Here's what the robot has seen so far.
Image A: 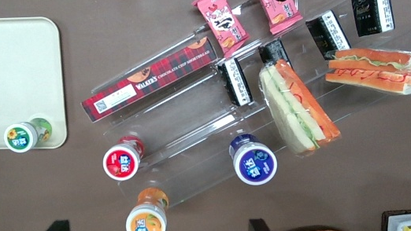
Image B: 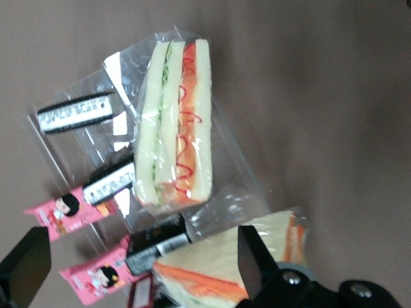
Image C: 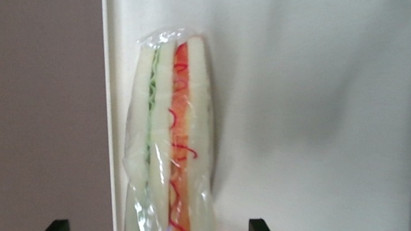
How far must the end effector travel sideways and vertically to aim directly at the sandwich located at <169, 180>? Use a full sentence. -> The alignment correction needed for the sandwich located at <169, 180> in the tool frame is 0.003 m right and 0.012 m up.
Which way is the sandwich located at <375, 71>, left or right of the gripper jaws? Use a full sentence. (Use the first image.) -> In the photo, the sandwich located at <375, 71> is found to the right of the gripper.
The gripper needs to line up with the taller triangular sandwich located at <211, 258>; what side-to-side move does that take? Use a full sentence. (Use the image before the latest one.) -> Measured left/right from the fingertips, the taller triangular sandwich located at <211, 258> sits 0.049 m right.
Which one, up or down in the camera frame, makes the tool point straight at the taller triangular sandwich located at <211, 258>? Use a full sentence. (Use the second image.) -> In the wrist camera frame, the gripper points at the taller triangular sandwich located at <211, 258> by going down.
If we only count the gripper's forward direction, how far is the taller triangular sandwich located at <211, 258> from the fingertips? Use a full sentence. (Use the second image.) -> The fingertips would draw level with the taller triangular sandwich located at <211, 258> after a forward move of 0.117 m.
